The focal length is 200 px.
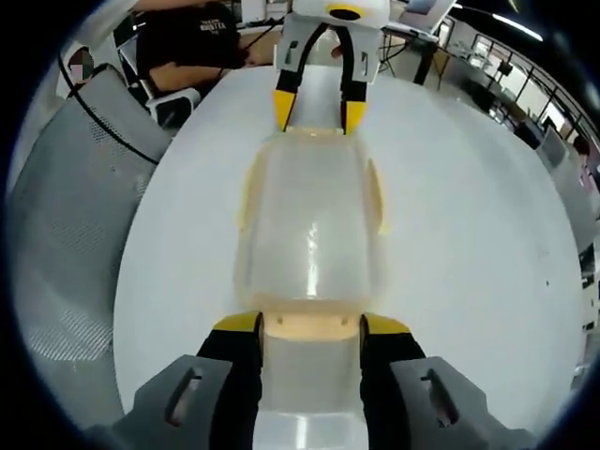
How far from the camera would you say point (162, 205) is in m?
0.16

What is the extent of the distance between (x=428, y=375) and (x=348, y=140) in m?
0.21

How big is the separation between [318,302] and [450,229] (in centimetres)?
14.5

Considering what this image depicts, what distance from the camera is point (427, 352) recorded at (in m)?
0.11

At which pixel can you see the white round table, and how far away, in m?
[469, 206], 0.173 m

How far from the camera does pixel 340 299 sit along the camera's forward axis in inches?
5.12

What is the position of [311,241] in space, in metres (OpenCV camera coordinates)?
(0.003, 0.010, 0.148)

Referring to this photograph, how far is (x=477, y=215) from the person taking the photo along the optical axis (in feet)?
0.55

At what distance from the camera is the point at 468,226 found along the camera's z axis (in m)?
0.16

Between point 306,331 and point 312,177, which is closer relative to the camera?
point 306,331

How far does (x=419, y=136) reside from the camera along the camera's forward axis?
0.724ft

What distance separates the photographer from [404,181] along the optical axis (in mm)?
181

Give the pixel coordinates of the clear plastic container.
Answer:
(309, 225)

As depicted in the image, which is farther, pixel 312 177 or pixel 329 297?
pixel 312 177

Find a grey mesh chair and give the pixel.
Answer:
(66, 216)

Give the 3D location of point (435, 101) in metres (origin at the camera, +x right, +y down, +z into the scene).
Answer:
(0.277, -0.276, 0.298)

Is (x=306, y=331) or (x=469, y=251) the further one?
(x=469, y=251)

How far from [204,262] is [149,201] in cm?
11.1

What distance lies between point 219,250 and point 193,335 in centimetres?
7.0

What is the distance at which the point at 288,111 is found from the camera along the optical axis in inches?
6.67
